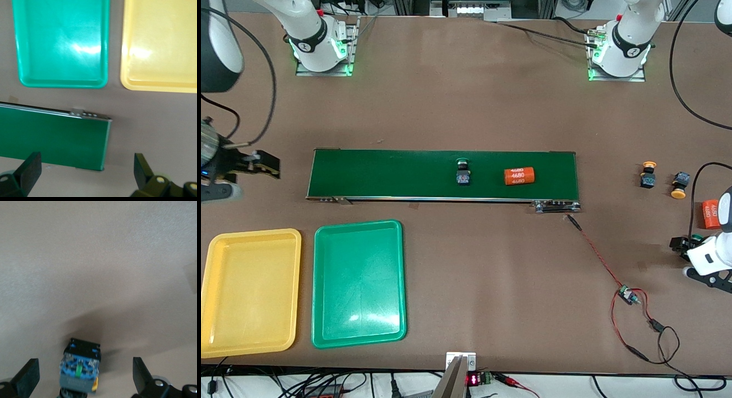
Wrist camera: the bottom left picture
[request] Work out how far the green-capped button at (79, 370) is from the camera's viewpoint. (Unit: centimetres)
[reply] 14.6 cm
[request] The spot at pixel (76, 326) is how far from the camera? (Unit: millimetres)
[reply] 164 mm
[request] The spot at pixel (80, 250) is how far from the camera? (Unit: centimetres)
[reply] 14.4 cm
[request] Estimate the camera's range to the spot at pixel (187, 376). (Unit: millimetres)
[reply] 173 mm
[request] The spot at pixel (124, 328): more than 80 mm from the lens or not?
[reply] yep
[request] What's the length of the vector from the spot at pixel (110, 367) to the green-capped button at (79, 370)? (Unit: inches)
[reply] 1.7 in
